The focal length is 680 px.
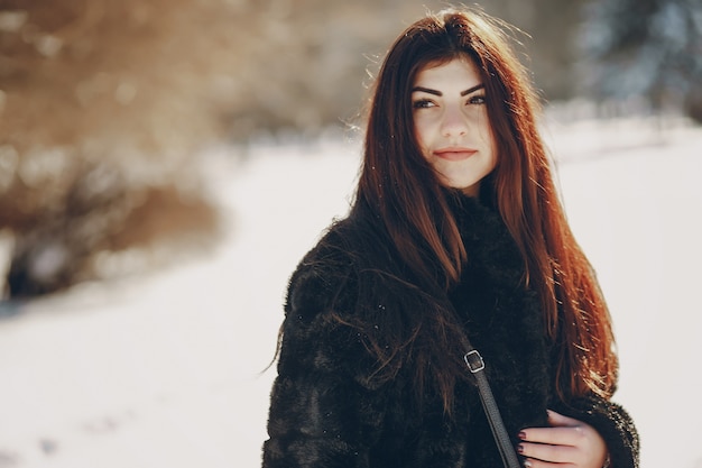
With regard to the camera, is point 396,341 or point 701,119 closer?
point 396,341

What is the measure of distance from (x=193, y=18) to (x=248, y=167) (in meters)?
18.6

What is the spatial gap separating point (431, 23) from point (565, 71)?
47.8m

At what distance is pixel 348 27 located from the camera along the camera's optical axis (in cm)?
3381

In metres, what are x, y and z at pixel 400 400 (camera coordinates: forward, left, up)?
(1.52, -0.11, -0.37)

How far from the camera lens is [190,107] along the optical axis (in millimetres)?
10508

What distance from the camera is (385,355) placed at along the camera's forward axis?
1.47 metres

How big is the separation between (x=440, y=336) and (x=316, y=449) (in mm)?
371

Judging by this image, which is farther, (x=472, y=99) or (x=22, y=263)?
(x=22, y=263)

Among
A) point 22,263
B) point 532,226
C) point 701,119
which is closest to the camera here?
point 532,226

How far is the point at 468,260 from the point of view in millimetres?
1700

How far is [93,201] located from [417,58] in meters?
9.79

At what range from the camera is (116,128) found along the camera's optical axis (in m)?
8.88

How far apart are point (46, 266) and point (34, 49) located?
4.25 m

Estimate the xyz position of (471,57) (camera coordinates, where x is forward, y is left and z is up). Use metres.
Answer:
(1.71, -0.31, 0.45)

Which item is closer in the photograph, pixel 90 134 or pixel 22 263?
pixel 90 134

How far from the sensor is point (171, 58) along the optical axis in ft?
28.0

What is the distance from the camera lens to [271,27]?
958cm

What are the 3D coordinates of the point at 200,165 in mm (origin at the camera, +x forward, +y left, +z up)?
(11914, 2653, 1203)

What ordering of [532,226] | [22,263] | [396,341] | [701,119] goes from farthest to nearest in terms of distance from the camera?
[701,119] → [22,263] → [532,226] → [396,341]

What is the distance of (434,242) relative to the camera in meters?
1.61

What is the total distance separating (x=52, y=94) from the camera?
750 cm

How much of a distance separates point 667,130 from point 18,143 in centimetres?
2250
